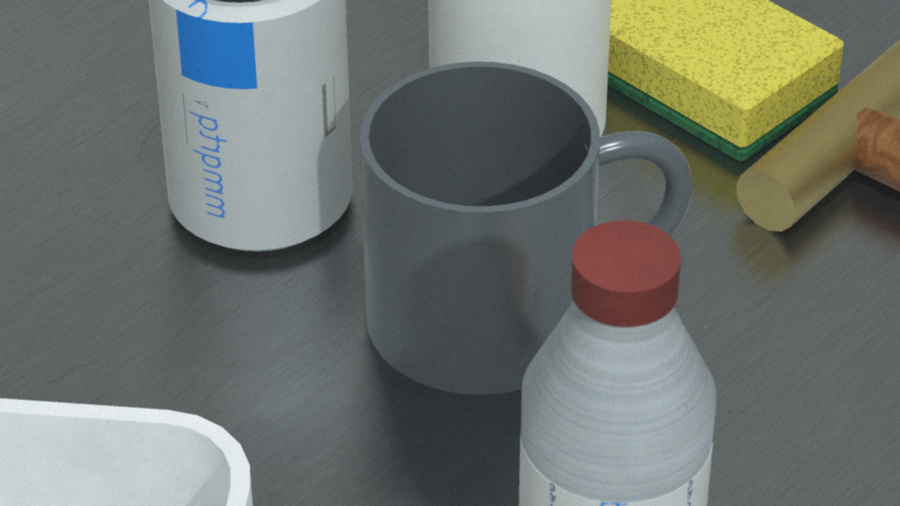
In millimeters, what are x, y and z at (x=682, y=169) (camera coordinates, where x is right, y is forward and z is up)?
(82, 918, 30)

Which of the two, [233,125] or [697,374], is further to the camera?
[233,125]

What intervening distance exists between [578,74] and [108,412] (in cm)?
25.4

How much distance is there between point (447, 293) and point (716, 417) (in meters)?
0.106

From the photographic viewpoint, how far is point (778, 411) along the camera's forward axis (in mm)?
911

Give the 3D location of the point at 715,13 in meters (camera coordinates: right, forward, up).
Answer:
(0.106, 1.040, 0.096)

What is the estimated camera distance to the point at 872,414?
0.910 m

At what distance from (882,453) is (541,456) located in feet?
0.644

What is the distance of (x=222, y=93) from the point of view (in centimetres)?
91.9

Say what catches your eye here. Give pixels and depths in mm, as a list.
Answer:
- bottle [619, 384]: 721 mm

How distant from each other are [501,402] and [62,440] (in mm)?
164

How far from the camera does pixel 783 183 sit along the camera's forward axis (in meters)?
0.966

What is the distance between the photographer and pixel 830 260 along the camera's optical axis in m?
0.971

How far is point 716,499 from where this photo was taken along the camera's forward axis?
880mm

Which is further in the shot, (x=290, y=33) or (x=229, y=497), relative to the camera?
(x=290, y=33)

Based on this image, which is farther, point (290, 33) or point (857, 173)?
point (857, 173)

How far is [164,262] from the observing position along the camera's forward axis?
971 millimetres

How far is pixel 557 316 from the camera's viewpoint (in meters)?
0.907
